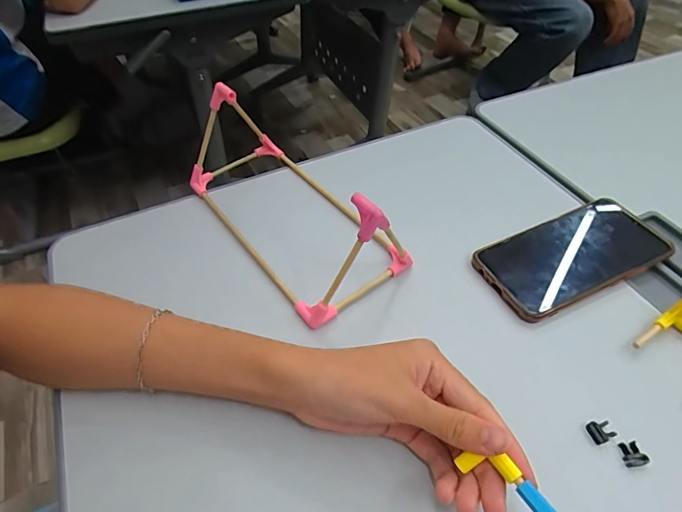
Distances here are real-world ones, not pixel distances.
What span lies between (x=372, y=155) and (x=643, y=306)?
0.286m

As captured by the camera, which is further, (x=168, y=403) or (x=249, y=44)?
(x=249, y=44)

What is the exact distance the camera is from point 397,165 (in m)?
0.484

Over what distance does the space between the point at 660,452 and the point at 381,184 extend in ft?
1.087

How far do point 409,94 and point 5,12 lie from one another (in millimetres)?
1410

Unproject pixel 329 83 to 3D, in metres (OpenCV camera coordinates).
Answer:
(-0.056, -0.735, 1.774)

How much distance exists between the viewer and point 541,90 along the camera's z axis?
1.804 feet

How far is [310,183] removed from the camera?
0.431 metres

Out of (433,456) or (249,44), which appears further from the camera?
(249,44)

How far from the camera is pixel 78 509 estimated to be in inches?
9.66

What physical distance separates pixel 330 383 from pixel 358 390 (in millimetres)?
17

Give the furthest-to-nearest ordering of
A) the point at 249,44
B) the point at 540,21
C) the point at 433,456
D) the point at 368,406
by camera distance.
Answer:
the point at 249,44 → the point at 540,21 → the point at 433,456 → the point at 368,406

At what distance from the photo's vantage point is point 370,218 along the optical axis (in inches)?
10.91

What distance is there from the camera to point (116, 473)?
0.852 feet

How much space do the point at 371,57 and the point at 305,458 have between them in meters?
1.178

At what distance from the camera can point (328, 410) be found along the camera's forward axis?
0.244m

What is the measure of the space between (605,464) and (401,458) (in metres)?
0.131

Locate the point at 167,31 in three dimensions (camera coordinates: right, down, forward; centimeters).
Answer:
(-33.1, -42.5, 76.1)

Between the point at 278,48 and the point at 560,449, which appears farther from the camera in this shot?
the point at 278,48

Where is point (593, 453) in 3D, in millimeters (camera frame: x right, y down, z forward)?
(163, 129, 285)

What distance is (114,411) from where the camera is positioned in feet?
0.921

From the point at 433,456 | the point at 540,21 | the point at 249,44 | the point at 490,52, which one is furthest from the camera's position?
the point at 249,44

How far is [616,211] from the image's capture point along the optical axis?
41.2 centimetres
